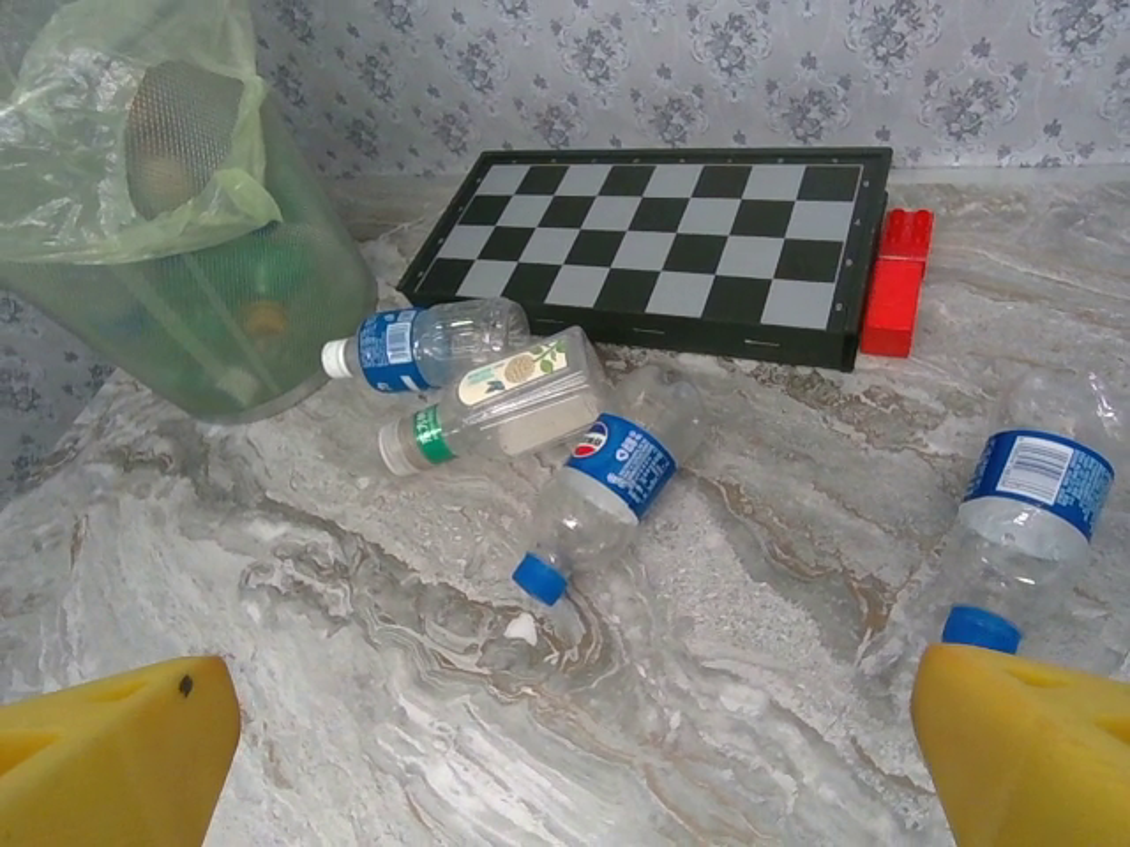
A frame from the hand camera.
Question: To push the red block at pixel <904, 246> off the farther of the photo's left and right edges, which side of it do I poke, right or left?
Answer: Right

Question: Of the two ends of the x-interval covering the blue-capped Pepsi bottle at pixel <590, 510> and the blue-labelled bottle at pixel <406, 348>, which, left or right, is set by the blue-labelled bottle at pixel <406, 348>?
Answer: Left

Question: In a horizontally flipped copy of this image, which side of the blue-capped Pepsi bottle at pixel <590, 510> would the blue cap at pixel <971, 625> be on, right or left?
Answer: Left

Question: Does the blue cap at pixel <971, 625> miss out on being the more distant of it and the blue-labelled bottle at pixel <406, 348> from the lens?
Answer: Yes

Question: If the blue-labelled bottle at pixel <406, 348> had been mistakenly moved to exactly where the blue cap at pixel <971, 625> is, which way would it need to go back in the image, left or right?
Answer: Left

Question: A rangefinder aimed at the blue cap at pixel <971, 625> accidentally measured the red block at pixel <904, 246> instead. Is the resulting reading for the blue cap at pixel <971, 625> too high or too low?
Answer: Too high

